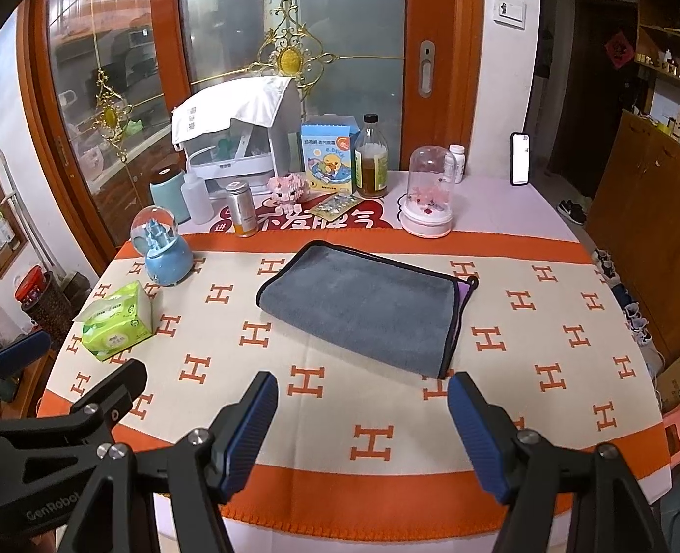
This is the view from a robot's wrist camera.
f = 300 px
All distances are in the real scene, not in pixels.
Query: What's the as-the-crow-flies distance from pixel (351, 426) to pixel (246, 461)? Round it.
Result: Around 28 centimetres.
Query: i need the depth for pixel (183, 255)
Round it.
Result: Around 53 centimetres.
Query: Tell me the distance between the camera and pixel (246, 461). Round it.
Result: Around 9 centimetres.
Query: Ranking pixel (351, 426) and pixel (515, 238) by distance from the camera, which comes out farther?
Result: Pixel (515, 238).
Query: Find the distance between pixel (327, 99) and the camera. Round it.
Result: Around 73 centimetres.
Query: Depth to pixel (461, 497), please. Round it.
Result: Around 25 centimetres.
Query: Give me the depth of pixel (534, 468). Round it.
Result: Around 6 centimetres.
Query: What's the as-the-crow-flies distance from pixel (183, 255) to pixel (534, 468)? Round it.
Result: Around 60 centimetres.
